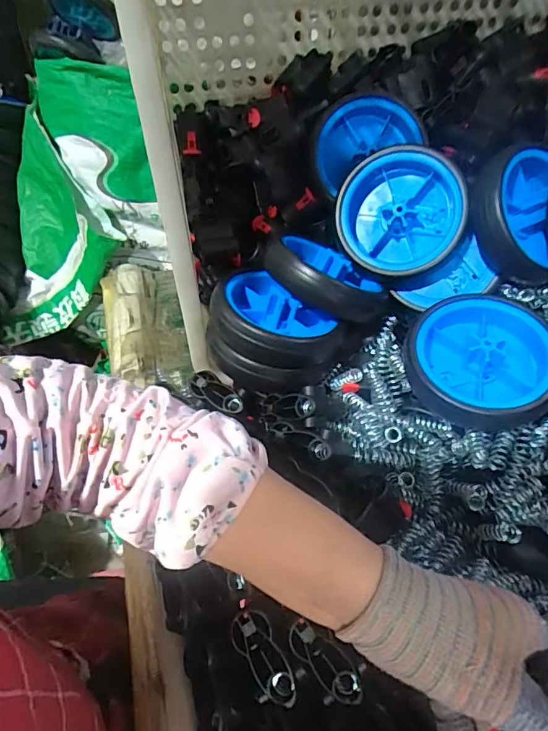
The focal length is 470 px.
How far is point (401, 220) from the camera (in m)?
0.46
